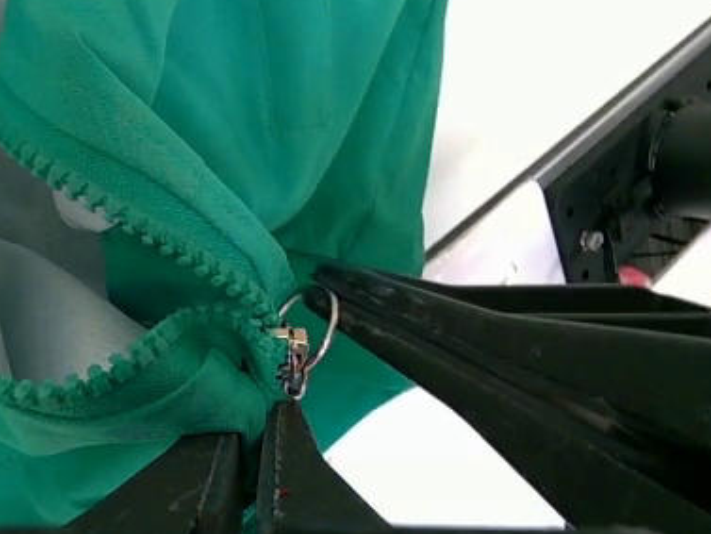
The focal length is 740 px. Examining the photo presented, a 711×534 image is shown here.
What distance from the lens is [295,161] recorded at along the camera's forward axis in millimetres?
225

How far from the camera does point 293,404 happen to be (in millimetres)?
132

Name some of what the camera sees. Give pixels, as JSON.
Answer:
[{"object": "silver pull ring", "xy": [308, 327]}]

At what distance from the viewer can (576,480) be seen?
122 mm

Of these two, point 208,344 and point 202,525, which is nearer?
point 202,525

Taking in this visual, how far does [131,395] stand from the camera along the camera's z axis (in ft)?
0.375

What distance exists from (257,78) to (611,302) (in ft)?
0.378

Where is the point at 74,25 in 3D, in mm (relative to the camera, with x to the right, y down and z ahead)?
(-52, -44, 135)

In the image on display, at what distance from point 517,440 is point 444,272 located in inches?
9.14

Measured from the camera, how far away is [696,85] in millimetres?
461

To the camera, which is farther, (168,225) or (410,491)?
(410,491)

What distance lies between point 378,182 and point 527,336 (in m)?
0.140

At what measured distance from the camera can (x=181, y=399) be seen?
0.382 ft

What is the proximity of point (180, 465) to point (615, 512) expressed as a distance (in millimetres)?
68

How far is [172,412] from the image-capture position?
11.7cm

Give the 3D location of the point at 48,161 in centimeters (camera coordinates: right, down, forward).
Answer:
(-5.3, -1.8, 12.4)

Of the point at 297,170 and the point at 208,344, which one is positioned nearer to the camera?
the point at 208,344

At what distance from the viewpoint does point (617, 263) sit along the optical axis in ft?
1.455
